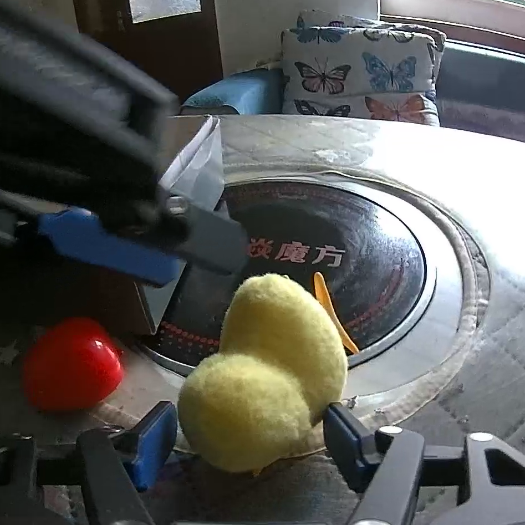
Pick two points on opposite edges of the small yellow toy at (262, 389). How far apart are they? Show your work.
Real size ≈ 7.3 cm
Edges: (218, 467), (314, 299)
Apparent size = √((314 − 218)² + (467 − 299)²) = 193 px
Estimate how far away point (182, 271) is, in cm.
28.2
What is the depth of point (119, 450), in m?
0.089
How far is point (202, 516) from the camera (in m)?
0.152
